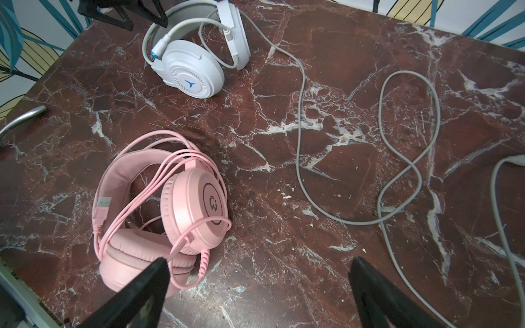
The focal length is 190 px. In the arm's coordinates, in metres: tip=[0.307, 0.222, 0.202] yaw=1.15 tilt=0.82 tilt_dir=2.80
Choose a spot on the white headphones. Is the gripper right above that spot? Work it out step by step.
White headphones: at (193, 56)
Spot straight below the gripper: (267, 244)
Error right in the picture: about -0.102 m
Error up in the picture: about 0.248 m
Picture right, in the arm's axes = (cos(yaw), sin(yaw)) = (cos(1.15), sin(1.15)) = (0.408, 0.913)
Picture up, in the arm's axes = (-sin(yaw), cos(yaw)) = (-0.913, 0.408)
Move = error right * picture right + error up * picture up = -0.102 * (0.408, 0.913) + 0.248 * (-0.913, 0.408) = (-0.268, 0.008) m
Target = tip + move = (0.307, 0.222) + (-0.268, 0.008) = (0.039, 0.230) m
Length of the move = sqrt((-0.268)^2 + 0.008^2) = 0.268 m
Lined up (within 0.02 m)? 0.268 >= 0.02, so no
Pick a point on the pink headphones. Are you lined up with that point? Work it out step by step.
Pink headphones: at (170, 204)
Spot straight below the gripper: (267, 244)
Error right in the picture: about -0.102 m
Error up in the picture: about 0.043 m
Picture right, in the arm's axes = (cos(yaw), sin(yaw)) = (cos(1.15), sin(1.15)) = (0.408, 0.913)
Picture up, in the arm's axes = (-sin(yaw), cos(yaw)) = (-0.913, 0.408)
Move = error right * picture right + error up * picture up = -0.102 * (0.408, 0.913) + 0.043 * (-0.913, 0.408) = (-0.081, -0.076) m
Target = tip + move = (0.307, 0.222) + (-0.081, -0.076) = (0.226, 0.146) m
Length of the move = sqrt((-0.081)^2 + (-0.076)^2) = 0.111 m
Lined up (within 0.02 m)? 0.111 >= 0.02, so no
